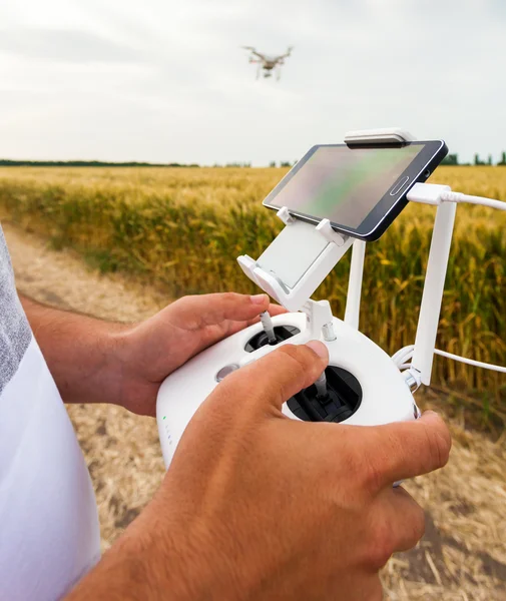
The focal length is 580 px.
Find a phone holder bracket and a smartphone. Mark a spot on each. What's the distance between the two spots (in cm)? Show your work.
Phone holder bracket: at (314, 254), depth ≈ 35.4 cm
Smartphone: at (356, 184), depth ≈ 36.3 cm
Offset across the image ≈ 5.2 cm
Depth offset = 36.3 - 35.4 = 0.9 cm
Total distance = √(offset across the image² + depth offset²) = √(5.2² + 0.9²) = 5.3 cm
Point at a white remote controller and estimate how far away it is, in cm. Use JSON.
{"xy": [345, 381], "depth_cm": 36.1}
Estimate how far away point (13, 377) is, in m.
0.318
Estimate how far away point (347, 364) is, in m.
0.369
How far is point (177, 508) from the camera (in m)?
0.262
